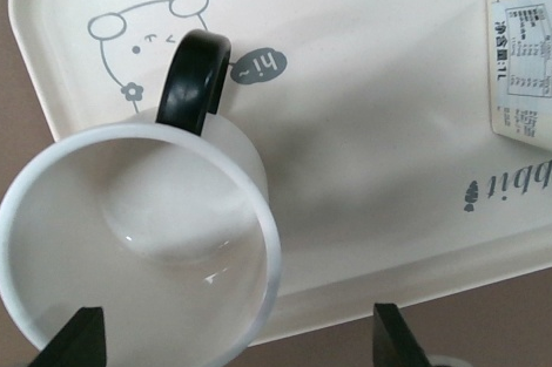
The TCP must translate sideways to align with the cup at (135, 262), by 5.2 cm left.
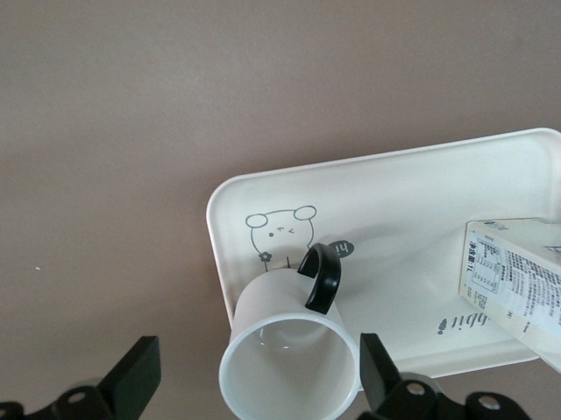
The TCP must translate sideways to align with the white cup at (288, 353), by 1.5 cm right.
